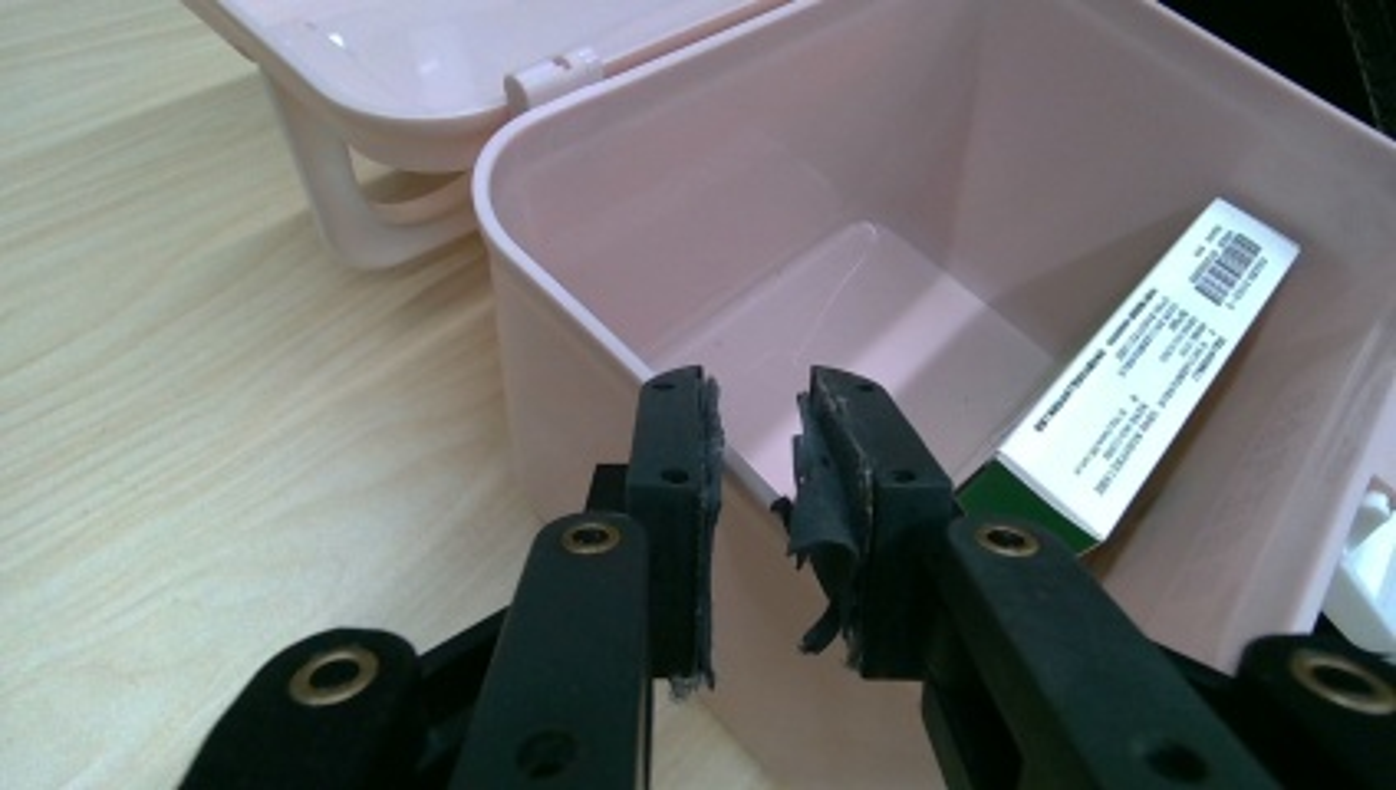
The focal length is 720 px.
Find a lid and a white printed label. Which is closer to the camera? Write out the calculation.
Lid: pixel (409, 57), depth ~ 19.2 cm
White printed label: pixel (1088, 442), depth ~ 16.3 cm
Comparison: 16.3 < 19.2
Answer: white printed label
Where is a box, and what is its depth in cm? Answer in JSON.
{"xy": [880, 189], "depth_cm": 30.5}
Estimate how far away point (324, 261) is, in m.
0.265
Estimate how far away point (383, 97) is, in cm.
14.6
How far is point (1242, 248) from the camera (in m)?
0.212
